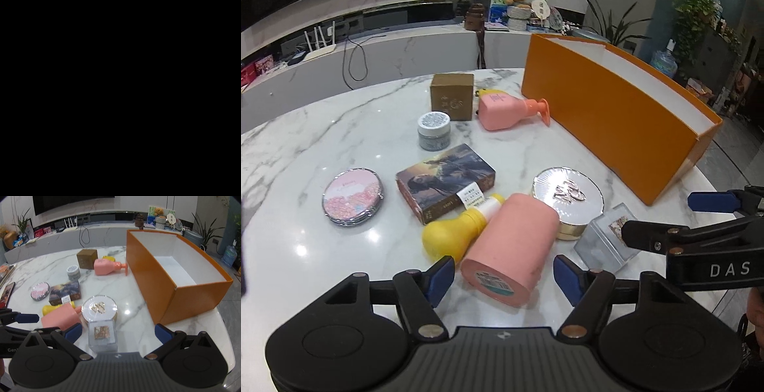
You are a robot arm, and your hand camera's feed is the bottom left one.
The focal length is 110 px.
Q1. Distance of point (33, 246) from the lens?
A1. Approx. 1245 millimeters

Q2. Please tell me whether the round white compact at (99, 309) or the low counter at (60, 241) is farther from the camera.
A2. The low counter

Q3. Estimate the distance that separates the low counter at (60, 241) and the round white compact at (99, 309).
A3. Approx. 1505 millimeters

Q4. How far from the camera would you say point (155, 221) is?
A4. Approx. 1223 millimeters

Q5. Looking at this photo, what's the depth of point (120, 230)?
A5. Approx. 1188 millimeters

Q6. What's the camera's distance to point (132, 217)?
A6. Approx. 1323 millimeters

